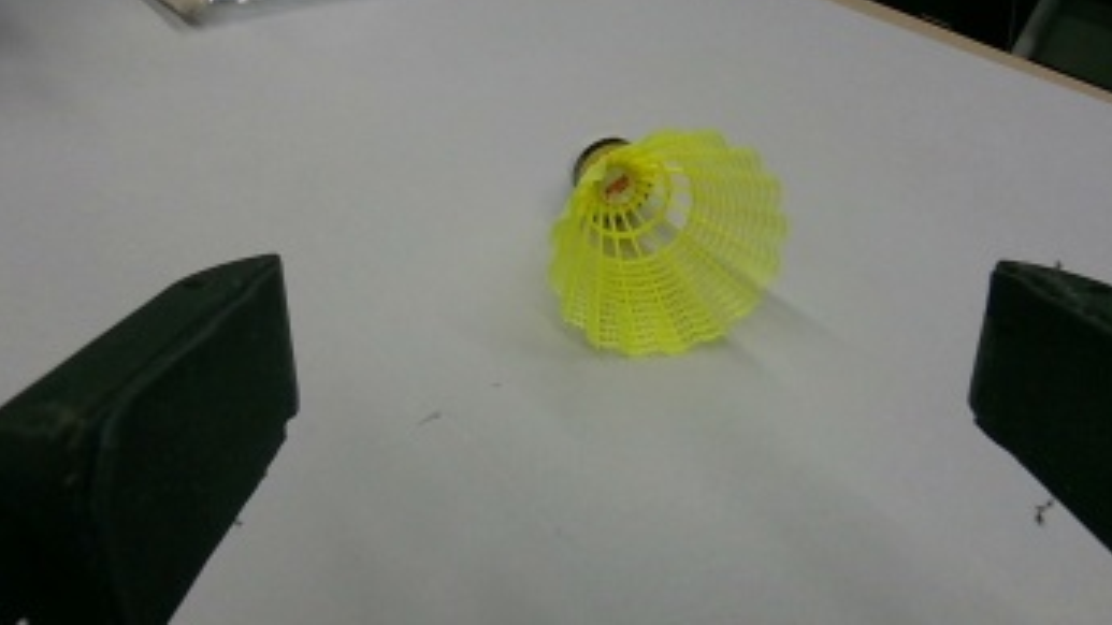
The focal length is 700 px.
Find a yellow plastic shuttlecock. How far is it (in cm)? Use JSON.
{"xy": [672, 230], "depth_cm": 22.9}
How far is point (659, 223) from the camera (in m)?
0.229
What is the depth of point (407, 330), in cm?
19.3
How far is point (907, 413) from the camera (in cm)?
19.0
